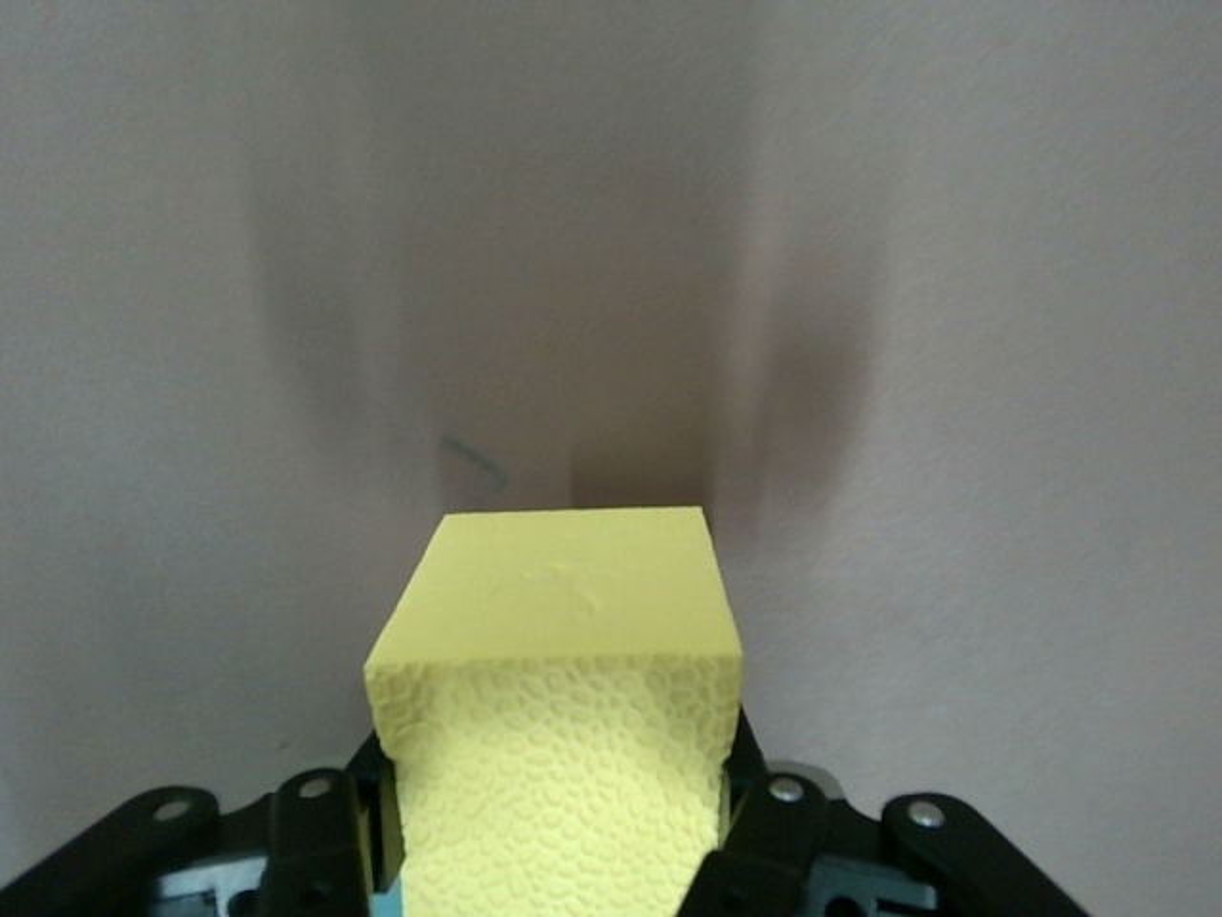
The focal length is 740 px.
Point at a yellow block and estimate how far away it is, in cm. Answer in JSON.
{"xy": [554, 669], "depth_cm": 11.4}
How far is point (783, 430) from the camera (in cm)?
17.4
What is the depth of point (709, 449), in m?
0.18
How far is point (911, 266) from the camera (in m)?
0.16
